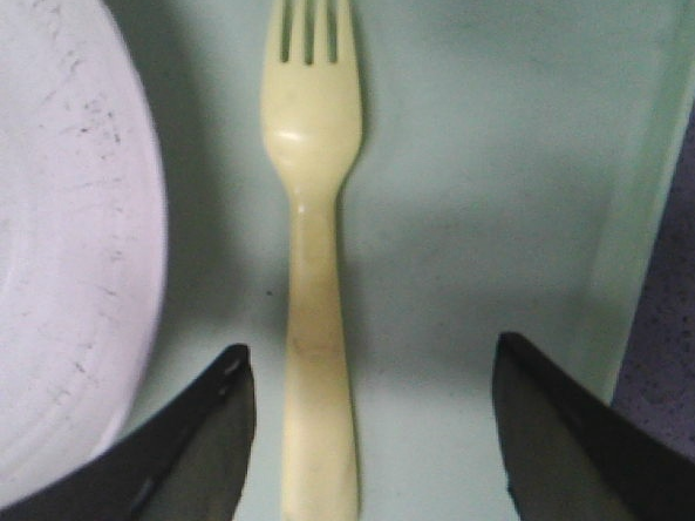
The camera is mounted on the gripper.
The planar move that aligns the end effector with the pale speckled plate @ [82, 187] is 8 centimeters left and 3 centimeters up.
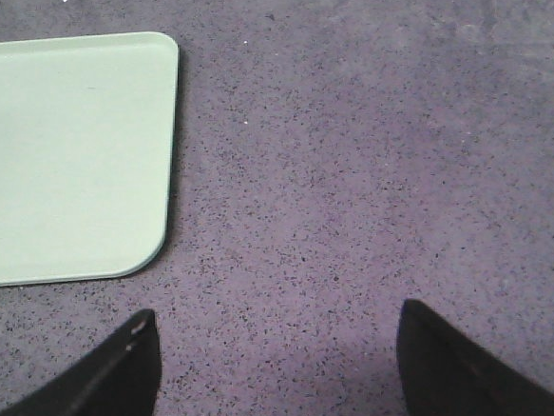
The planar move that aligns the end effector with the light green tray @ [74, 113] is 19 centimeters left and 0 centimeters up.
